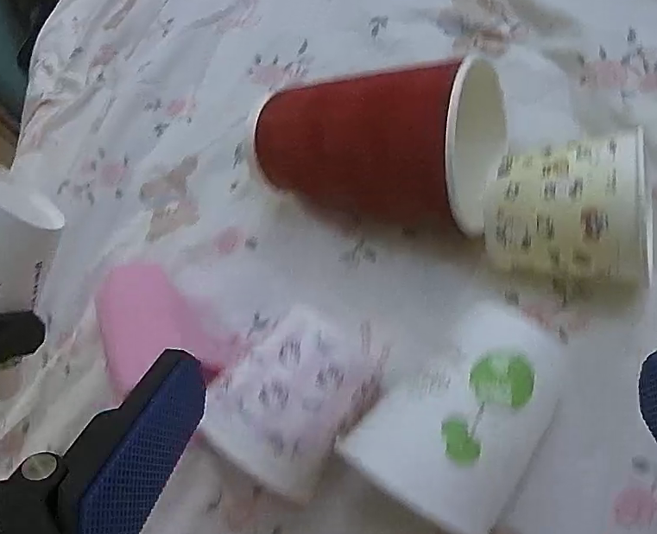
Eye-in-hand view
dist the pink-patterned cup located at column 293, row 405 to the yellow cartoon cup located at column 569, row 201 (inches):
5.4
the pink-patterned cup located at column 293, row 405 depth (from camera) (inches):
8.4
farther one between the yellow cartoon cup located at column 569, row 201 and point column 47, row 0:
point column 47, row 0
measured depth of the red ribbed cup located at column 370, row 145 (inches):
9.2
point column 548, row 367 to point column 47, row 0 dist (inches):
27.1
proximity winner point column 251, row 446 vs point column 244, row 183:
point column 251, row 446
